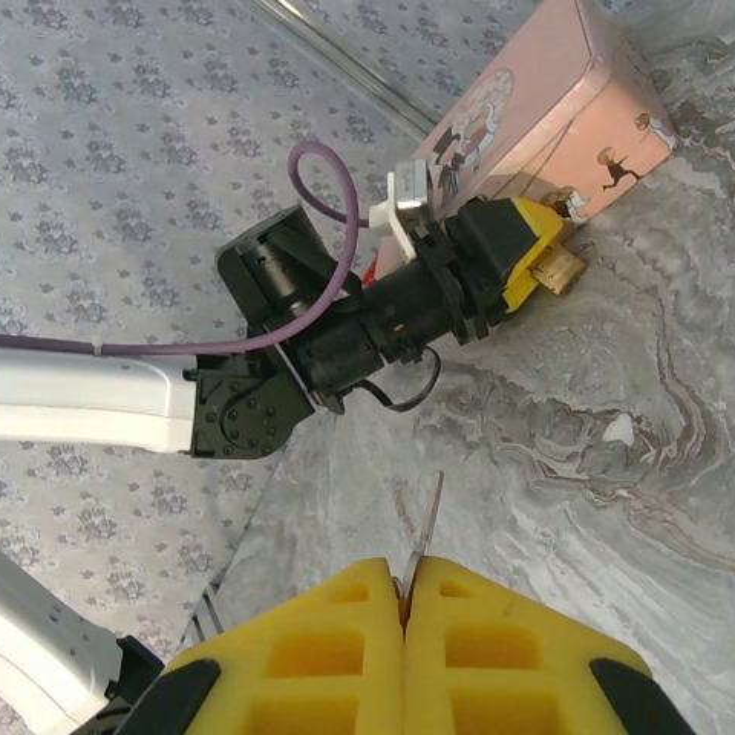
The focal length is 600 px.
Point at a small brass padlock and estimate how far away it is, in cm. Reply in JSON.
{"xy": [564, 270], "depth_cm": 41.2}
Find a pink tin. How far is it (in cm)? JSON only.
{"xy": [550, 106], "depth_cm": 38.4}
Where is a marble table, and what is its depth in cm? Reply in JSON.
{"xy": [734, 461], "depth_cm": 26.4}
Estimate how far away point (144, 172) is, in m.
0.74
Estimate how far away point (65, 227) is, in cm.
70.5
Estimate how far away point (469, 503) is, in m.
0.41
